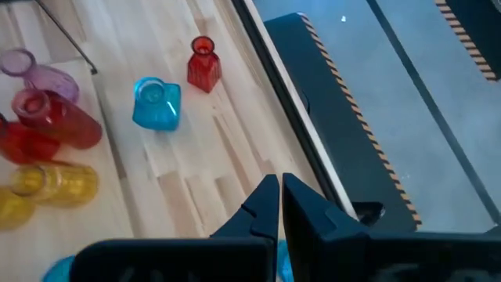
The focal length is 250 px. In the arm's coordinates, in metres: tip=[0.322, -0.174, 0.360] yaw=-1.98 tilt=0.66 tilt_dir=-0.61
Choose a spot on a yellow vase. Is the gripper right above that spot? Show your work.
Yellow vase: at (58, 185)
Spot straight below the gripper: (229, 208)
Error right in the image ≈ -0.214 m
Error up in the image ≈ 0.021 m
Image right, in the arm's axes = (cos(yaw), sin(yaw)) = (cos(-1.98), sin(-1.98)) = (-0.398, -0.917)
Image up, in the arm's axes = (-sin(yaw), cos(yaw)) = (0.917, -0.398)
Move = error right · image right + error up · image up = -0.214 · (-0.398, -0.917) + 0.021 · (0.917, -0.398) = (0.104, 0.188) m
Target = tip + move = (0.322, -0.174) + (0.104, 0.188) = (0.426, 0.014) m
Length of the move = √(0.104² + 0.188²) = 0.215 m
Lined up (within 0.02 m)? 0.215 ≥ 0.02, so no
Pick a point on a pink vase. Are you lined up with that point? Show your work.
Pink vase: at (44, 77)
Spot straight below the gripper: (229, 208)
Error right in the image ≈ -0.262 m
Error up in the image ≈ 0.162 m
Image right, in the arm's axes = (cos(yaw), sin(yaw)) = (cos(-1.98), sin(-1.98)) = (-0.398, -0.917)
Image up, in the arm's axes = (-sin(yaw), cos(yaw)) = (0.917, -0.398)
Move = error right · image right + error up · image up = -0.262 · (-0.398, -0.917) + 0.162 · (0.917, -0.398) = (0.253, 0.176) m
Target = tip + move = (0.322, -0.174) + (0.253, 0.176) = (0.575, 0.002) m
Length of the move = √(0.253² + 0.176²) = 0.308 m
Lined up (within 0.02 m)? 0.308 ≥ 0.02, so no
